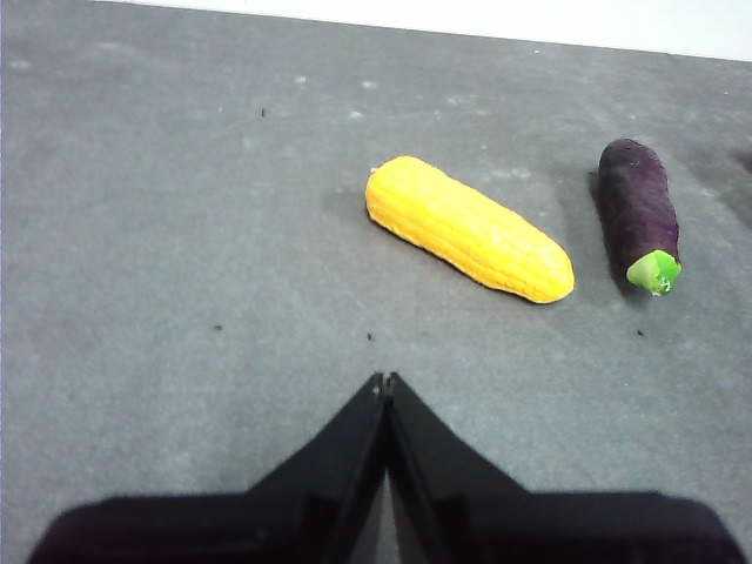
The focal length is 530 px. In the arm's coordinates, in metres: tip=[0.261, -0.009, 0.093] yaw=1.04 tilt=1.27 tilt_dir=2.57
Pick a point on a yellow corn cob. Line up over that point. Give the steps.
Yellow corn cob: at (421, 205)
Where the gripper would land: (355, 553)
Error right in the image: about 0.027 m
Error up in the image: about 0.176 m
Image right, in the arm's axes = (cos(yaw), sin(yaw)) = (cos(1.04), sin(1.04)) = (0.506, 0.862)
Image up, in the arm's axes = (-sin(yaw), cos(yaw)) = (-0.862, 0.506)
Move = error right * image right + error up * image up = 0.027 * (0.506, 0.862) + 0.176 * (-0.862, 0.506) = (-0.138, 0.112) m
New position = tip + move = (0.261, -0.009) + (-0.138, 0.112) = (0.123, 0.103) m
Distance to move = sqrt((-0.138)^2 + 0.112^2) = 0.178 m
Lined up already (within 0.02 m)? 0.178 >= 0.02, so no
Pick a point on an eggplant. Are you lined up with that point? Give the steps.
Eggplant: at (636, 208)
Where the gripper would land: (355, 553)
Error right in the image: about 0.162 m
Error up in the image: about 0.200 m
Image right, in the arm's axes = (cos(yaw), sin(yaw)) = (cos(1.04), sin(1.04)) = (0.506, 0.862)
Image up, in the arm's axes = (-sin(yaw), cos(yaw)) = (-0.862, 0.506)
Move = error right * image right + error up * image up = 0.162 * (0.506, 0.862) + 0.200 * (-0.862, 0.506) = (-0.090, 0.241) m
New position = tip + move = (0.261, -0.009) + (-0.090, 0.241) = (0.171, 0.232) m
Distance to move = sqrt((-0.090)^2 + 0.241^2) = 0.257 m
Lined up (within 0.02 m)? 0.257 >= 0.02, so no
